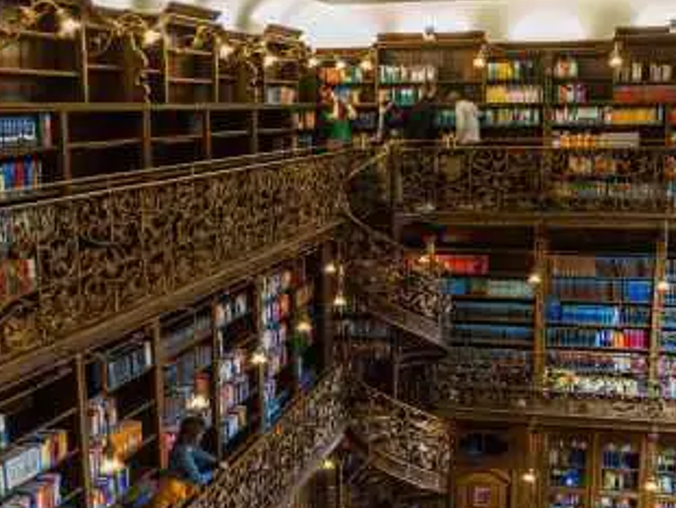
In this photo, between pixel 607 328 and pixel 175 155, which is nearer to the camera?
pixel 175 155

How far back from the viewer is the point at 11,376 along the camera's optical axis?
16.5ft

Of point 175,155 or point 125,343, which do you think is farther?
point 175,155

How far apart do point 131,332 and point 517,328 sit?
682 cm

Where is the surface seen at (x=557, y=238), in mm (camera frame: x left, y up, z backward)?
(-2714, 178, -12565)

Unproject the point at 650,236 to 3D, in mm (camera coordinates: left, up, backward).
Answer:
(-3781, 199, -12284)

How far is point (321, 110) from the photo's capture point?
12.3m

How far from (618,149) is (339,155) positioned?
319 cm

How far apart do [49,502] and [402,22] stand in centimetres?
902

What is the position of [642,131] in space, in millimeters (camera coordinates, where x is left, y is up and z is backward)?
(-3682, 1465, -12401)

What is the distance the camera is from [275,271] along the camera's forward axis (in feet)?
33.6

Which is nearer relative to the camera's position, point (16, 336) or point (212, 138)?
point (16, 336)

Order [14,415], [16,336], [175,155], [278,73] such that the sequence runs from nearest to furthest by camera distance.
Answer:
[16,336], [14,415], [175,155], [278,73]

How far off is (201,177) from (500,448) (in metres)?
6.72

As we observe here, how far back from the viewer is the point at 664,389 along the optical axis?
11609mm

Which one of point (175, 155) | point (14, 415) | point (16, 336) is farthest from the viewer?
point (175, 155)

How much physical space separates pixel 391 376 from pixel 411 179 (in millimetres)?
2483

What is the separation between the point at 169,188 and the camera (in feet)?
21.8

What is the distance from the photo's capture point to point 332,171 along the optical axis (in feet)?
34.5

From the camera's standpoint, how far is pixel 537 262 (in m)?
12.1

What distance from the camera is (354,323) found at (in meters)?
12.6

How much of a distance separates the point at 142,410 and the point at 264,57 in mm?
5167

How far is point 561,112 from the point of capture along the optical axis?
12612 mm
